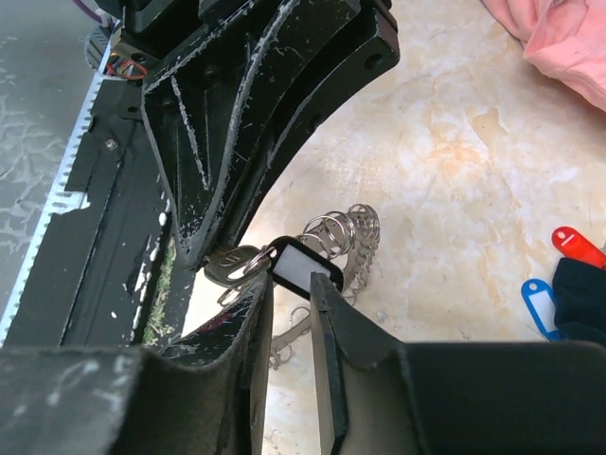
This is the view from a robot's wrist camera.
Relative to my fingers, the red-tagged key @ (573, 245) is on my right.
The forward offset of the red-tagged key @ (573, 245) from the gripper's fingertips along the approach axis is 10.2 cm.
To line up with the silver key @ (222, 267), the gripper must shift left.
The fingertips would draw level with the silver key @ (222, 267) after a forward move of 0.6 cm.
